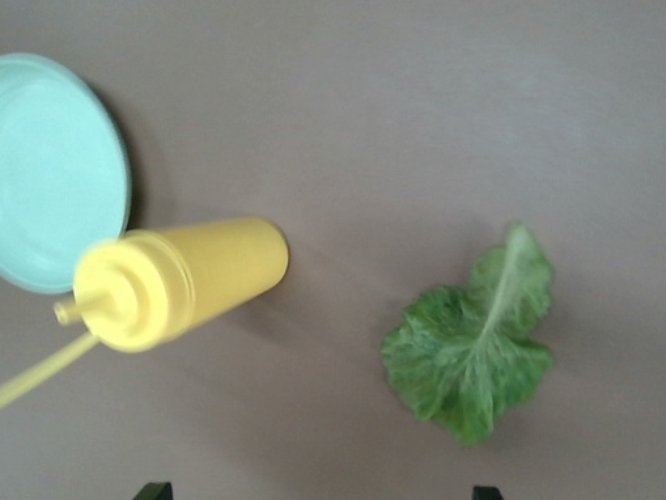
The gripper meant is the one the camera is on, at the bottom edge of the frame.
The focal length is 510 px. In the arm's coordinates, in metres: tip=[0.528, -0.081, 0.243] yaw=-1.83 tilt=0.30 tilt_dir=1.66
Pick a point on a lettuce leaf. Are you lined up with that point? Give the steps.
Lettuce leaf: pixel (461, 360)
Going straight down, the gripper lands at: (431, 327)
Gap right in the image ≈ 0.023 m
Gap up in the image ≈ -0.024 m
Image right, in the arm's axes = (cos(yaw), sin(yaw)) = (cos(-1.83), sin(-1.83)) = (-0.256, -0.967)
Image up, in the arm's axes = (-sin(yaw), cos(yaw)) = (0.967, -0.256)
Move = gap right * image right + gap up * image up = 0.023 * (-0.256, -0.967) + (-0.024) * (0.967, -0.256) = (-0.029, -0.016) m
New position = tip + move = (0.528, -0.081) + (-0.029, -0.016) = (0.499, -0.097) m
Distance to move = sqrt((-0.029)^2 + (-0.016)^2) = 0.033 m
Lined up (within 0.02 m)? 0.033 >= 0.02, so no
